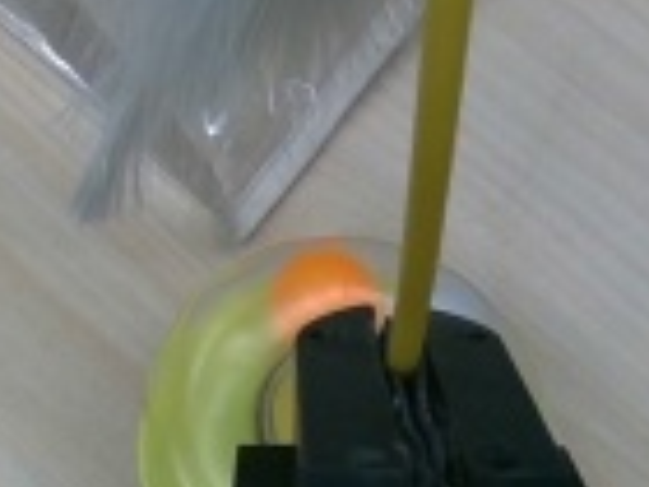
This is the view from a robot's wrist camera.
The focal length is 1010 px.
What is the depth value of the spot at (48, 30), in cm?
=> roughly 31.0 centimeters
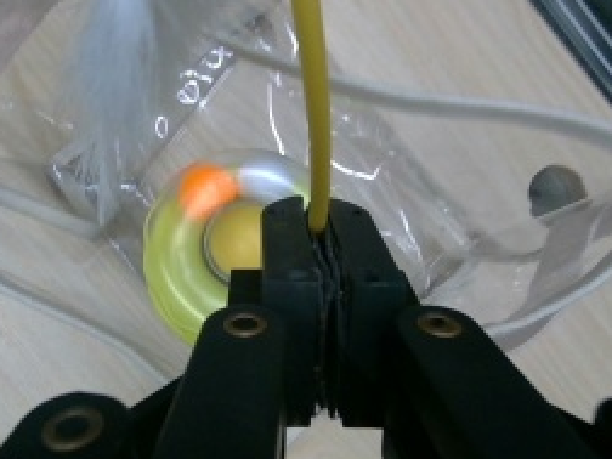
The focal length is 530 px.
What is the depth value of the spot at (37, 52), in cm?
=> roughly 34.3 centimeters
